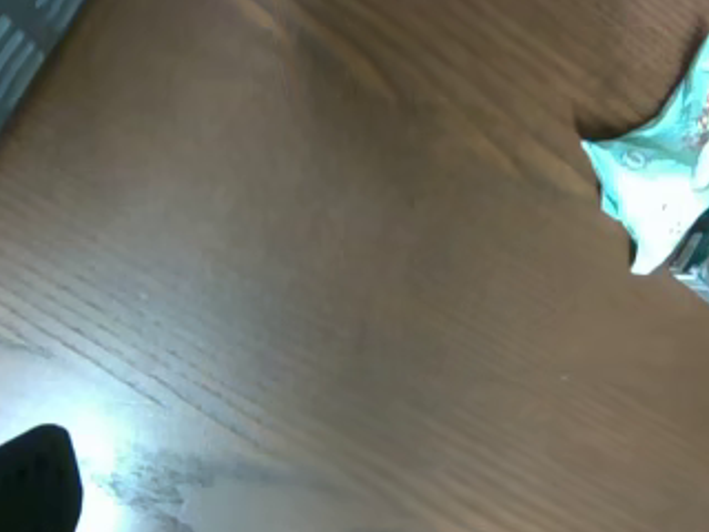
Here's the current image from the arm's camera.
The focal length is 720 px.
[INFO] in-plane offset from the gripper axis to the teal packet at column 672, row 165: 13 centimeters right, 6 centimeters down.
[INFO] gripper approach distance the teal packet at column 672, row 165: 27 centimeters.
